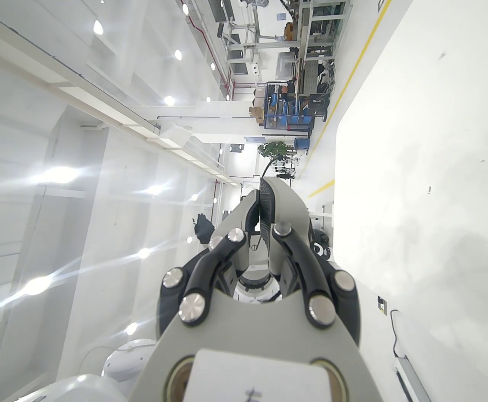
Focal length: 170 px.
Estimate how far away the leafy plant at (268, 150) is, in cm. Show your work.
Physical size ≈ 99.7 cm
Opposite edges: (259, 152), (286, 147)
Apparent size = sqrt((286 - 259)^2 + (152 - 147)^2) = 27 px
Distance from the camera = focal length * physical size / apparent size = 170 * 99.7 / 27 = 627.7 cm
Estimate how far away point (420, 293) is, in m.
0.263
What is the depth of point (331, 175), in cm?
304.5
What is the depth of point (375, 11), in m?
1.862
